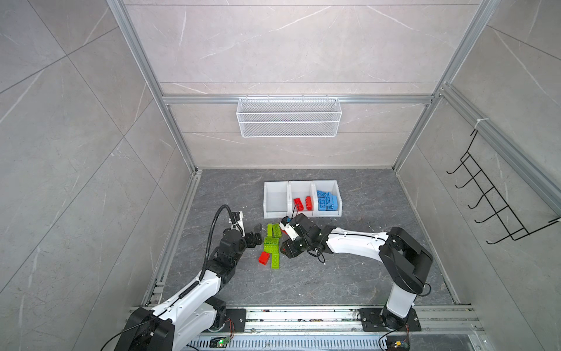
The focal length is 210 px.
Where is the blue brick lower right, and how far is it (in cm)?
(326, 201), 102.2 cm
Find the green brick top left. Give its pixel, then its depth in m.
(269, 226), 0.956 m
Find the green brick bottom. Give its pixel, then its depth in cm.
(275, 258), 89.2 cm
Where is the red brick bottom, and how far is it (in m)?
(299, 205), 1.049 m
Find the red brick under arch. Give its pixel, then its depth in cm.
(308, 200), 105.4 cm
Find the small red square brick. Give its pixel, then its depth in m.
(264, 256), 0.889 m
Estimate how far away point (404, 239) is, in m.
0.498
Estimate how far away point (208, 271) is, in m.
0.601
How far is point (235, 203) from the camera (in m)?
1.077
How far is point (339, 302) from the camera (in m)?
0.791
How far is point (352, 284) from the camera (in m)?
0.835
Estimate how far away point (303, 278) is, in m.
0.845
